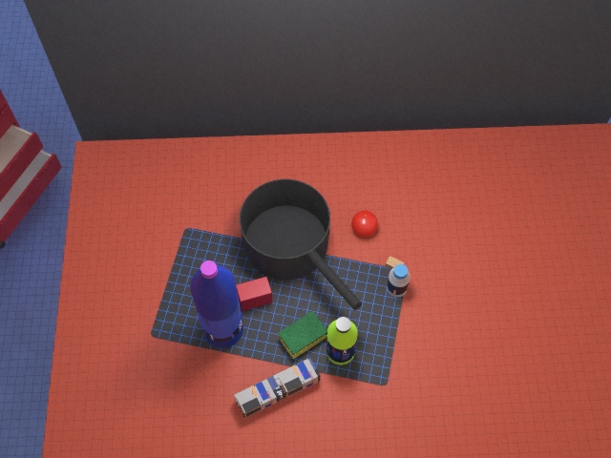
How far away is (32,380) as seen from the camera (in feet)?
8.998

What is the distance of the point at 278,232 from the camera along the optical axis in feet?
6.363

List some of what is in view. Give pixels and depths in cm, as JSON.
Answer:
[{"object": "sponge", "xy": [303, 334], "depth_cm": 179.2}, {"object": "bottle", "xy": [217, 304], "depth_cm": 160.5}]

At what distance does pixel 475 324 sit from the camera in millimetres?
1837

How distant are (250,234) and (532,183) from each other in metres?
0.685

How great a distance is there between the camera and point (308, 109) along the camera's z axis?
82.51 inches

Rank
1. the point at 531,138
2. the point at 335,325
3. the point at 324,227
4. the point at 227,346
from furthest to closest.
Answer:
the point at 531,138 → the point at 324,227 → the point at 227,346 → the point at 335,325

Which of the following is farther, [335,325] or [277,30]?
[277,30]

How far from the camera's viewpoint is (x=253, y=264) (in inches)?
74.47

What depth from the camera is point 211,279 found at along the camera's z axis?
1.566 m

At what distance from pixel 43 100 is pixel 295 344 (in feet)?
6.400

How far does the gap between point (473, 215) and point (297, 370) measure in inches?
22.42

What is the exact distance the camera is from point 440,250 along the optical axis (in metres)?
1.923

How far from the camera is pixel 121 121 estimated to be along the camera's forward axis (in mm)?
2110

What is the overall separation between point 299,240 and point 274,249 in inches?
2.40

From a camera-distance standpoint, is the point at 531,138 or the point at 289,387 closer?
the point at 289,387

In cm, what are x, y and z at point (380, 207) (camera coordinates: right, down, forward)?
(17.7, -5.1, 197.7)

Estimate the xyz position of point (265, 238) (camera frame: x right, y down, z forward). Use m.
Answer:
(-0.091, 0.021, 1.932)
